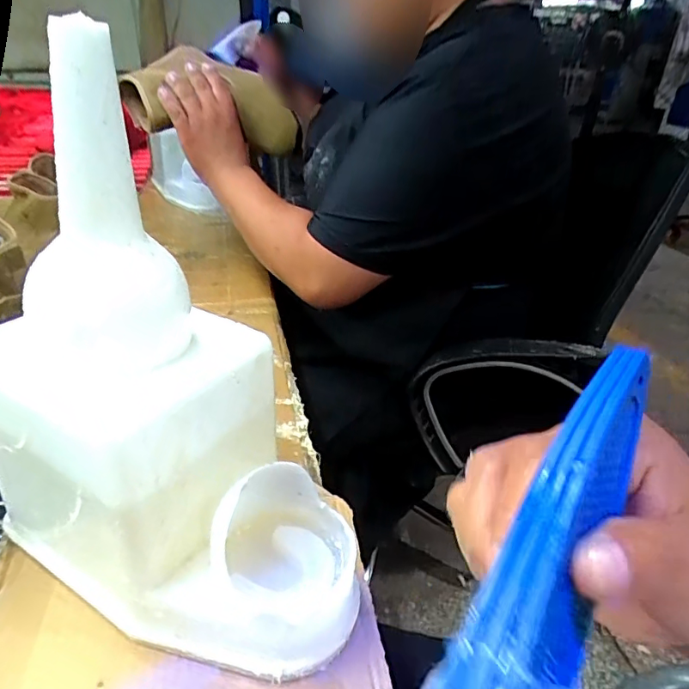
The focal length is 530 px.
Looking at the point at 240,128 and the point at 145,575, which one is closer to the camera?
the point at 145,575

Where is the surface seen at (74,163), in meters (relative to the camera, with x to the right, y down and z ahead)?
(-0.135, -0.091, 0.263)

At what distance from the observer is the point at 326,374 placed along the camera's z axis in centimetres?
76.7

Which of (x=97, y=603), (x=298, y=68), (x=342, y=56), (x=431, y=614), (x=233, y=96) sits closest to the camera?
(x=97, y=603)

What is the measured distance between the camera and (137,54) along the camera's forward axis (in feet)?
3.53

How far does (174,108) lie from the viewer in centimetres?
68.8

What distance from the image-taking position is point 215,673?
1.002 feet

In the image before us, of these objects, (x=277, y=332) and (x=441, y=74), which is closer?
(x=441, y=74)

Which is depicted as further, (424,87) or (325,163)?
(325,163)

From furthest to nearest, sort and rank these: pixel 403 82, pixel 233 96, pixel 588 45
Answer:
pixel 588 45 → pixel 233 96 → pixel 403 82

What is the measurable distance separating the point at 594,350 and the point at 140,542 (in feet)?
2.40

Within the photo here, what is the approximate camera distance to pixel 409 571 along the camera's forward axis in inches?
46.50

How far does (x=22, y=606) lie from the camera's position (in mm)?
332

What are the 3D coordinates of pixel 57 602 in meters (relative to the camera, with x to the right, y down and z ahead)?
(-0.182, 0.164, 0.334)

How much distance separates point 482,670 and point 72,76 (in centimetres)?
28.1

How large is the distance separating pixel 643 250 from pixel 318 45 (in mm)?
586

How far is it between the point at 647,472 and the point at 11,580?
1.255ft

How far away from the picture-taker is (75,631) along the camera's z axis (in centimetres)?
32.0

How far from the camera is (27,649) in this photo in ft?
1.02

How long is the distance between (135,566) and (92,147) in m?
0.22

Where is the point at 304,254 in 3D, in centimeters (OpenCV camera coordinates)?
(-4.7, -10.6, 62.3)

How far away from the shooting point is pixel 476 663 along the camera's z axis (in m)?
0.14

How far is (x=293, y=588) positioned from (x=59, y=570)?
0.16 meters
